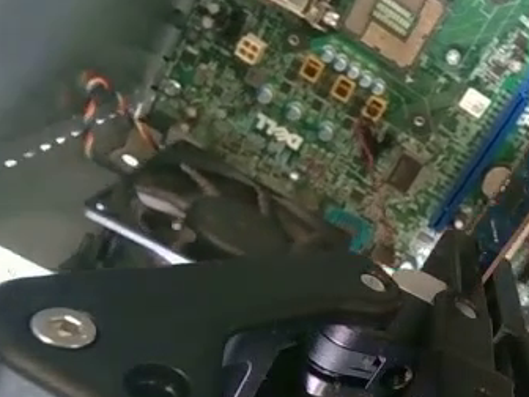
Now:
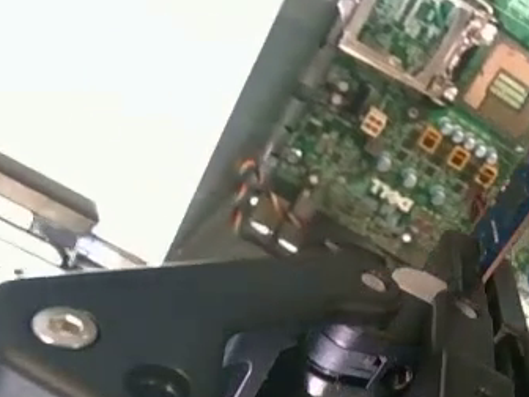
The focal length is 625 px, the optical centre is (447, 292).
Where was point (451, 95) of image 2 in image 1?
[332, 20]
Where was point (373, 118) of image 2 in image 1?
[248, 44]
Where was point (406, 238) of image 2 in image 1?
[294, 177]
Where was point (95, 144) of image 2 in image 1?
out of view
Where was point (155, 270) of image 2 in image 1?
on the gripper
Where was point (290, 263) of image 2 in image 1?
on the gripper
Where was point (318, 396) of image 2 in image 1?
on the gripper
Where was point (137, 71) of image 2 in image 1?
out of view
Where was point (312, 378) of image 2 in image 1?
on the gripper
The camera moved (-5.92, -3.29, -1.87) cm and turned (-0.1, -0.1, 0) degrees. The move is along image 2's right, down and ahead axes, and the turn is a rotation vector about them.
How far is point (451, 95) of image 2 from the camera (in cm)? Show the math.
Same point in image 1: (332, 20)
Lens distortion: small
Without the rotation = (332, 20) rotated by (0.1, 0.1, 0) degrees = (333, 19)
Parallax in x = 333 - 451 = -118 px
Pixels from centre = 333 - 447 = -114 px
Depth = (focal length * move right - pixels from centre * move ahead) / parallax = (625 * (-5.92) - (-114) * (-1.87)) / (-118) = (-3700 - 213.18) / (-118) = -3913.18 / (-118) = 33.2 cm
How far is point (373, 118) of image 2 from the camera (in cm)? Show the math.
Same point in image 1: (248, 44)
Lens distortion: small
Without the rotation = (248, 44) rotated by (0.1, 0.1, 0) degrees = (249, 43)
Parallax in x = 249 - 373 = -124 px
Pixels from centre = 249 - 447 = -198 px
Depth = (focal length * move right - pixels from centre * move ahead) / parallax = (625 * (-5.92) - (-198) * (-1.87)) / (-124) = (-3700 - 370.26) / (-124) = -4070.26 / (-124) = 32.8 cm
